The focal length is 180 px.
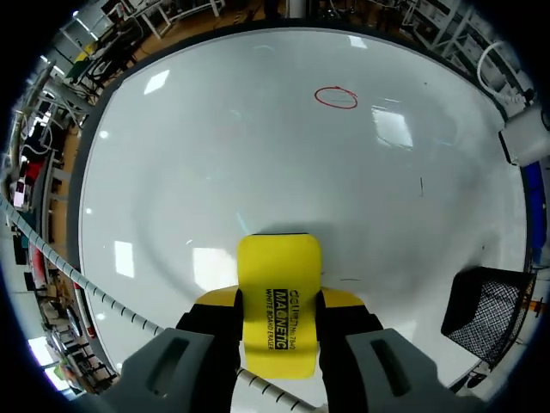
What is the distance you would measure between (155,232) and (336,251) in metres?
0.154

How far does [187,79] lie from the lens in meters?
0.158

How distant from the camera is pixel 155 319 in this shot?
4.99 inches

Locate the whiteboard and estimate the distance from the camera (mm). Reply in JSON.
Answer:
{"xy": [215, 155], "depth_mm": 140}

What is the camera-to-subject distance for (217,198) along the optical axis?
0.443 feet

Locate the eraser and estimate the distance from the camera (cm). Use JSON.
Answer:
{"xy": [279, 292], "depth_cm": 9.3}

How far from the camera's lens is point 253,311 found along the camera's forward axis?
92 millimetres

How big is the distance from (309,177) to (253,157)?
0.046 m

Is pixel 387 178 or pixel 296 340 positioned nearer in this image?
pixel 296 340

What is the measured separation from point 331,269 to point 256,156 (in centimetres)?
10.2

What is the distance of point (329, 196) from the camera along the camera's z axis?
12.8 cm

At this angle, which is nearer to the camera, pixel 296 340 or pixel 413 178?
pixel 296 340

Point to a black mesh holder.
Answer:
[490,314]

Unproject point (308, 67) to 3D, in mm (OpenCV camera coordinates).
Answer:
(31, -150, 145)

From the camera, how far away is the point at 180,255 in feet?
0.434

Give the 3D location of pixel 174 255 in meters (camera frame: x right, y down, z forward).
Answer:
(-0.090, 0.039, 0.133)

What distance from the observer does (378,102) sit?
5.30 inches

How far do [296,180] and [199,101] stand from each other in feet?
0.433

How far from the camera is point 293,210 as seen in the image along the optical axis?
0.129 meters

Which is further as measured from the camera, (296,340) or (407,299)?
(407,299)
